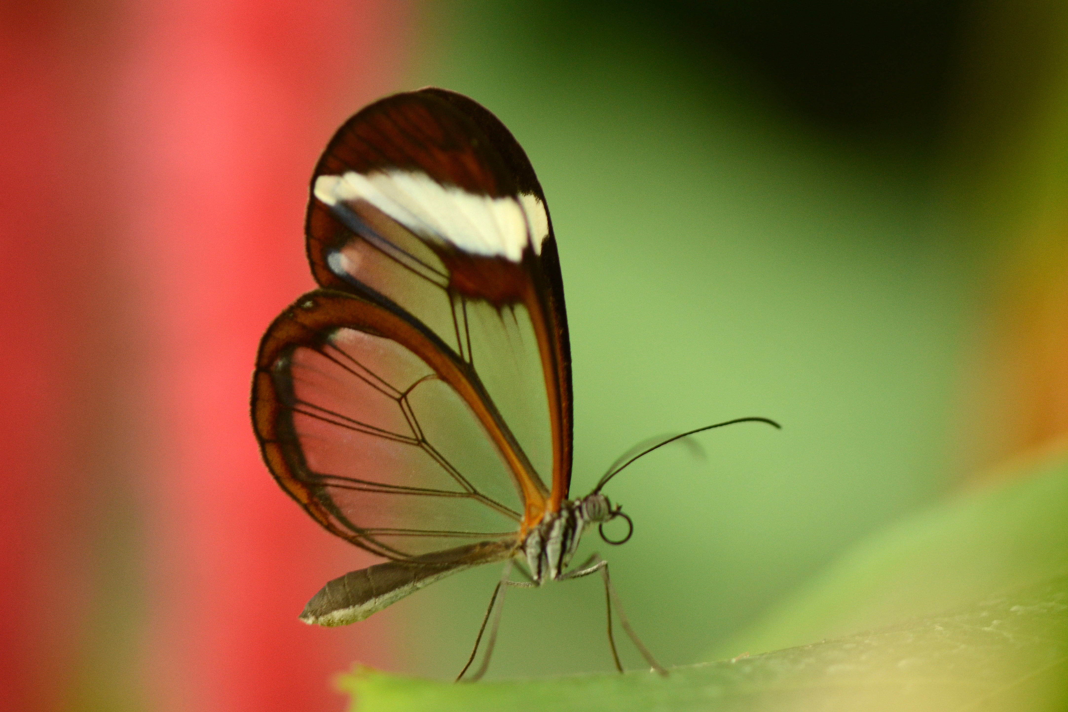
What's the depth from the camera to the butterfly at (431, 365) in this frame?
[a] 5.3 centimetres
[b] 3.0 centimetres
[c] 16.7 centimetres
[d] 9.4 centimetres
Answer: [d] 9.4 centimetres
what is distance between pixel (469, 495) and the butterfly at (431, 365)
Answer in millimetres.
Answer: 10 millimetres
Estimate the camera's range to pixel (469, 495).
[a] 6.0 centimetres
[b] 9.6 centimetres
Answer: [b] 9.6 centimetres
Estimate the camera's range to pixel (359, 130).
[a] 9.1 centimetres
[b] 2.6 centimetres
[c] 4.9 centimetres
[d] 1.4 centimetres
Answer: [a] 9.1 centimetres
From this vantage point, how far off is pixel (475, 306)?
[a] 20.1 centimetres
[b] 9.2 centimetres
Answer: [b] 9.2 centimetres
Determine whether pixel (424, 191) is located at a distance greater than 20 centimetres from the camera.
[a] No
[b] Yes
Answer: [a] No
